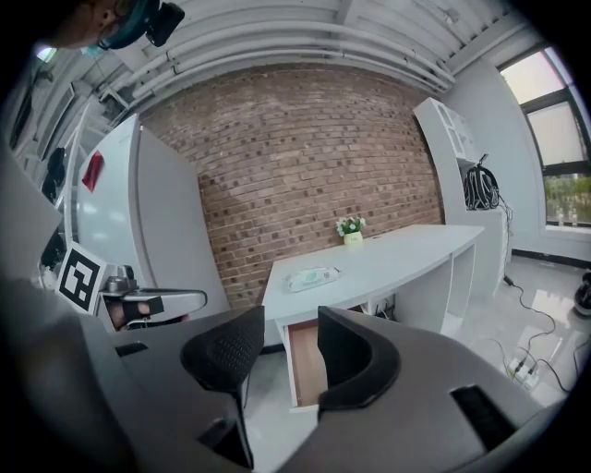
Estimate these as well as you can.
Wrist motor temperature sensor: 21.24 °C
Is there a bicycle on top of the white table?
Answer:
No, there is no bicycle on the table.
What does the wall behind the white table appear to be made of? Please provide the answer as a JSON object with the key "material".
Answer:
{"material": "brick"}
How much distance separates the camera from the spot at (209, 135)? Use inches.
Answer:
31.8
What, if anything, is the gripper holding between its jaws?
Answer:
Nothing visible
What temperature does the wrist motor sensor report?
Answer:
21.24 °C
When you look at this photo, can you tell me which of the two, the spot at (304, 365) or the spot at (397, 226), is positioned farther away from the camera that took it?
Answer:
spot at (397, 226)
